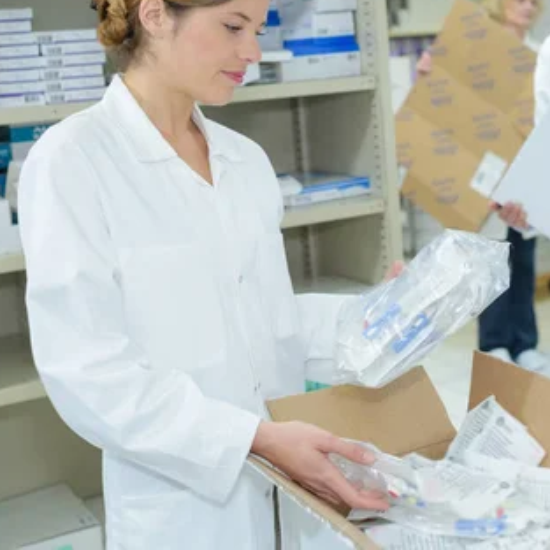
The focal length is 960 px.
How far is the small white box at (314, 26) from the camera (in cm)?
268.8
